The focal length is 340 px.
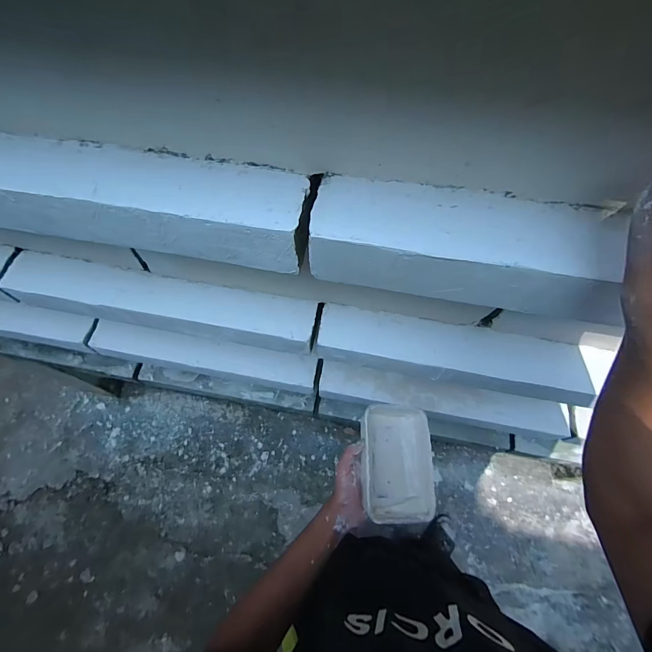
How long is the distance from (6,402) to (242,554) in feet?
4.38

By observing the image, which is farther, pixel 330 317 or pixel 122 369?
pixel 122 369

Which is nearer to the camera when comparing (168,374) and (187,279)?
(187,279)

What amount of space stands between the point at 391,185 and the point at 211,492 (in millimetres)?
1458

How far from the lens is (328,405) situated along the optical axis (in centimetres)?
108.1

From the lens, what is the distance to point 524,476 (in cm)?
143.7

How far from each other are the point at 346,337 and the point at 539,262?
0.33 m

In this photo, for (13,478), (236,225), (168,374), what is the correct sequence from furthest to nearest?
(13,478) → (168,374) → (236,225)

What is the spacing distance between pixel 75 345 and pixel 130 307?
0.54 metres

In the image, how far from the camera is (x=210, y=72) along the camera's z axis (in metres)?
0.36

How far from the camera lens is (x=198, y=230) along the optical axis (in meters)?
0.36

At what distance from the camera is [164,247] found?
402mm

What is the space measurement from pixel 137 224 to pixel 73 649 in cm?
158.0

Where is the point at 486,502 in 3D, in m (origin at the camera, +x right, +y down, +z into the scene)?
(0.659, 0.727, 1.392)

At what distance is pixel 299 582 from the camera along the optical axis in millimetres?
461

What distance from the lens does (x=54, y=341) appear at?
99.7cm

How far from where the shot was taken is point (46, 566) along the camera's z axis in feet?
4.26

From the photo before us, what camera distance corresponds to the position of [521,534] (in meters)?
1.33

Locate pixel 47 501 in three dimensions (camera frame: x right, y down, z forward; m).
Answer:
(-1.150, 0.723, 1.399)

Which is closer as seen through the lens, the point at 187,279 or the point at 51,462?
the point at 187,279

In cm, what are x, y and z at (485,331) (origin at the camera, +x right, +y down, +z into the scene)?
(28.3, 1.0, 60.0)

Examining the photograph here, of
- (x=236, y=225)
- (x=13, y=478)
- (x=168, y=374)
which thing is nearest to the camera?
(x=236, y=225)

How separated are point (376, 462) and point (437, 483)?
3.465 feet
